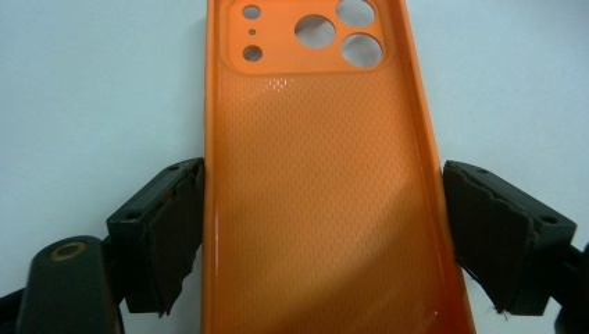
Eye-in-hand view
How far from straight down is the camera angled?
20 deg
